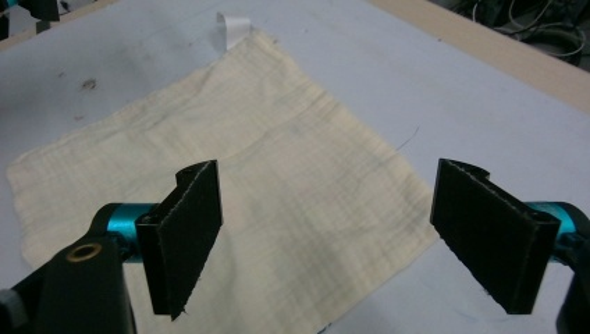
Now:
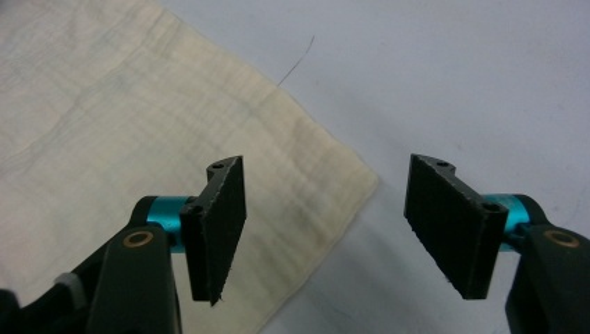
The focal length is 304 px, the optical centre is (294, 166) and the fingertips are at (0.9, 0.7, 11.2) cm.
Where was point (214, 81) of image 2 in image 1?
[357, 141]
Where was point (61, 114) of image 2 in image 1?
[254, 141]
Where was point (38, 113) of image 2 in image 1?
[240, 137]
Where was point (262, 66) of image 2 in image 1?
[385, 138]
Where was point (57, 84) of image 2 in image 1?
[253, 122]
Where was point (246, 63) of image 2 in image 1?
[377, 134]
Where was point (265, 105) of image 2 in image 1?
[389, 161]
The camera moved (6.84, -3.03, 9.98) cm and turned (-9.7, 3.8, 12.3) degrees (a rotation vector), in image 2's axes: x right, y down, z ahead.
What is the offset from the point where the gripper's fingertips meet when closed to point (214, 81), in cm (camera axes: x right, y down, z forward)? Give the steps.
Match in image 1: (357, 141)
Lens distortion: small
Without the rotation = (357, 141) rotated by (9.7, -3.8, -12.3) degrees = (326, 78)
Shift in x = 326 − 214 = 112 px
Pixels from centre = 326 − 294 = 32 px
Depth = (focal length × move right − pixels from centre × move ahead) / shift = (304 × 6.84 − 32 × 9.98) / 112 = (2079.36 − 319.36) / 112 = 1760 / 112 = 15.7 cm
Right of the camera = (x − centre x) × depth / focal length = (214 − 294) × 15.7 / 304 = -4.1 cm
Down from the camera = (y − centre y) × depth / focal length = (81 − 166) × 15.7 / 304 = -4.4 cm
Offset = (right, down, depth) − fingertips = (-4.1, -4.4, 15.7) − (0.9, 0.7, 11.2) = (-5.0, -5.1, 4.5) cm
Would the fingertips close on that exact spot? no
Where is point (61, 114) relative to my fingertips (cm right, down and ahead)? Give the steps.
Match in image 1: (254, 141)
Lens distortion: small
Without the rotation = (254, 141) rotated by (9.7, -3.8, -12.3) degrees = (222, 100)
Shift in x = 222 − 61 = 161 px
Pixels from centre = 222 − 294 = -72 px
Depth = (focal length × move right − pixels from centre × move ahead) / shift = (304 × 6.84 − (-72) × 9.98) / 161 = (2079.36 − (-718.56)) / 161 = 2797.92 / 161 = 17.4 cm
Right of the camera ≈ -13.5 cm
Down from the camera ≈ -3.0 cm
Offset = (right, down, depth) − fingertips = (-13.5, -3.0, 17.4) − (0.9, 0.7, 11.2) = (-14.4, -3.7, 6.2) cm
Would the fingertips close on that exact spot? no
